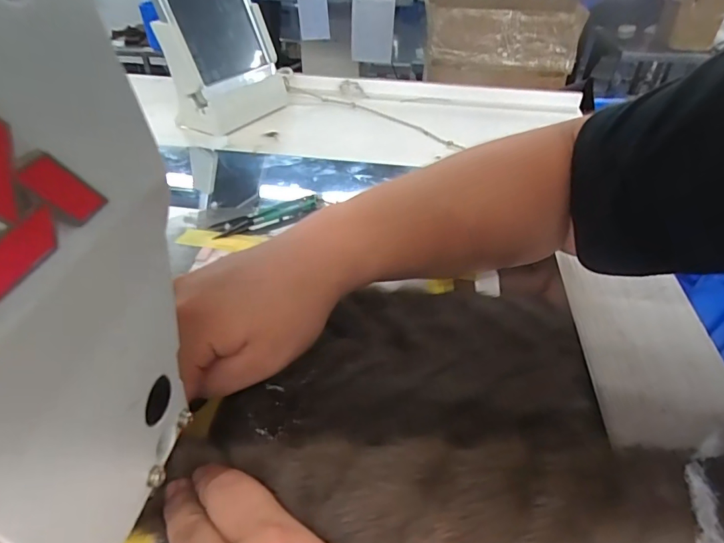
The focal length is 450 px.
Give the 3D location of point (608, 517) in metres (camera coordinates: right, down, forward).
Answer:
(0.109, 0.109, 0.201)

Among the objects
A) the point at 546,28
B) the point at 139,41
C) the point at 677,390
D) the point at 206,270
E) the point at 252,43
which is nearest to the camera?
the point at 206,270

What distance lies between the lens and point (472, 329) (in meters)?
0.321

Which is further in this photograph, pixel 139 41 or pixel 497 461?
pixel 139 41

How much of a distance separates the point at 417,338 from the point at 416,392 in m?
0.045

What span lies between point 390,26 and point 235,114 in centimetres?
181.8

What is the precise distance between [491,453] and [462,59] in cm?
184.1

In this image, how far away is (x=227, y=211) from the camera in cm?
44.7

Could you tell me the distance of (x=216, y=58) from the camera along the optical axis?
0.605m

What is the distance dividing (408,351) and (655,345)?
8.13 inches

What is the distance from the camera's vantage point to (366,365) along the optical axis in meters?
0.296

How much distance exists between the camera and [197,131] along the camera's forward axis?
637 mm

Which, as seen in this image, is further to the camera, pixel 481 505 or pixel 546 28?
pixel 546 28

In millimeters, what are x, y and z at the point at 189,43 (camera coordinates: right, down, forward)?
(-220, -291, 574)

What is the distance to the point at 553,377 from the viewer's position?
29.0 centimetres

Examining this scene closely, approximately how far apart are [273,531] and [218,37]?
621mm

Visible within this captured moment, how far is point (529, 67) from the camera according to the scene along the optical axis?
173.7 centimetres

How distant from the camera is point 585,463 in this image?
0.220 meters

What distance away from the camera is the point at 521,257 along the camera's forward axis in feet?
1.193

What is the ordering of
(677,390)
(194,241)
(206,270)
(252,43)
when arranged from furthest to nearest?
1. (252,43)
2. (194,241)
3. (677,390)
4. (206,270)

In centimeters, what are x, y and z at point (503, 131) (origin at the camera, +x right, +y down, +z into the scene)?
(21.9, -21.8, 70.3)

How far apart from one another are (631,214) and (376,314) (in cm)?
18.6

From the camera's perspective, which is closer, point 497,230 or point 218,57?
point 497,230
